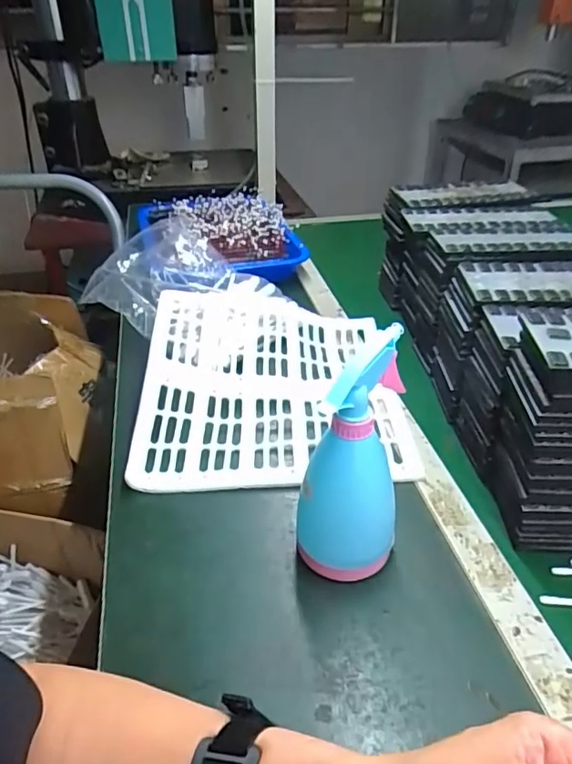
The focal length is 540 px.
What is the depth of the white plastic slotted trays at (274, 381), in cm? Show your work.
Edge pixels: (126, 463), (423, 463)
Actual size ≈ 36.1 cm
Size in the image = 423 - 126 = 297 px
Distance from the camera = focal length × actual size / size in the image = 540 × 36.1 / 297 = 65.6 cm
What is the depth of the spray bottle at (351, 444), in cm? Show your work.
Edge pixels: (375, 334), (359, 581)
Actual size ≈ 19.7 cm
Size in the image = √((375 - 359)² + (581 - 334)²) = 248 px
Distance from the camera = focal length × actual size / size in the image = 540 × 19.7 / 248 = 42.9 cm
